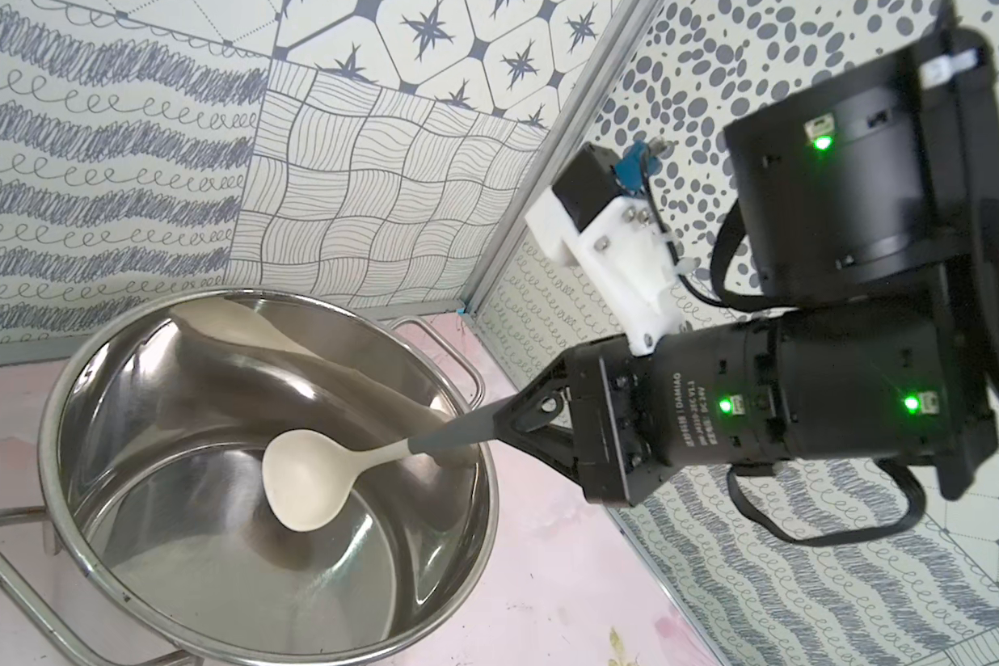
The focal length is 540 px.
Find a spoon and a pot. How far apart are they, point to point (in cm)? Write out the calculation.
Spoon: pixel (310, 469), depth ~ 44.9 cm
Pot: pixel (191, 591), depth ~ 40.6 cm
Difference across the image ~ 10.8 cm
Depth difference = 44.9 - 40.6 = 4.3 cm
Straight-line distance = sqrt(difference across the image**2 + depth difference**2) = sqrt(10.8**2 + 4.3**2) = 11.6 cm
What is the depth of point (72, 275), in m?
0.46
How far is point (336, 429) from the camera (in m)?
0.51
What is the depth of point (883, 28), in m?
0.50
